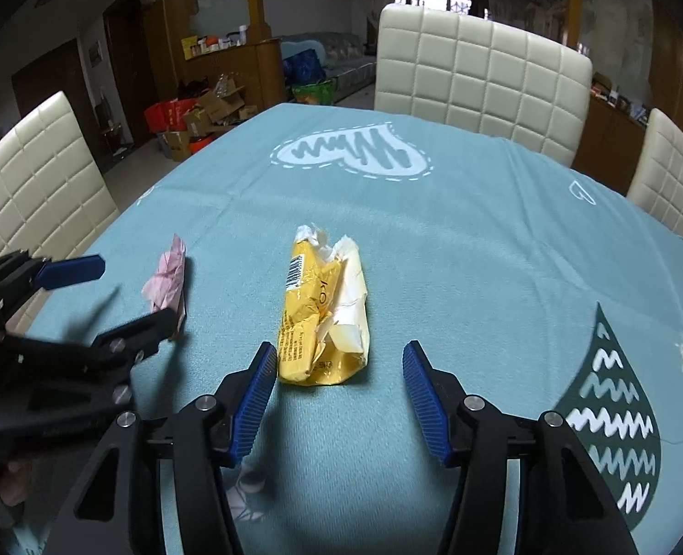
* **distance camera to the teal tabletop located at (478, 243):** 7.2in
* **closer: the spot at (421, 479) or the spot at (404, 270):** The spot at (421, 479)
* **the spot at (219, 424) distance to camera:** 2.6in
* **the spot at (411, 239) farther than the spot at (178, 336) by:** 1.8in
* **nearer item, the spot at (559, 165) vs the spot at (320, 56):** The spot at (559, 165)
